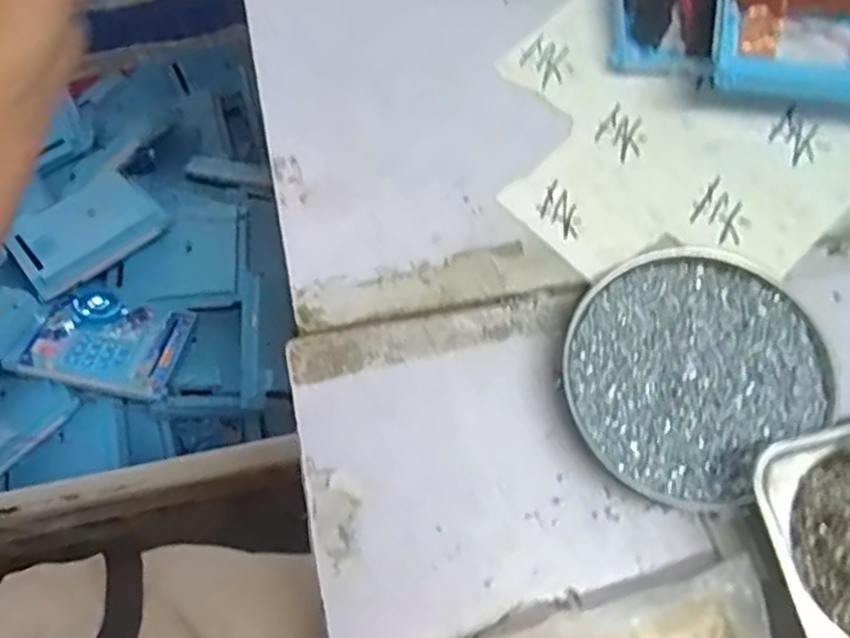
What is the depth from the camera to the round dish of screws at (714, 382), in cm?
38.2
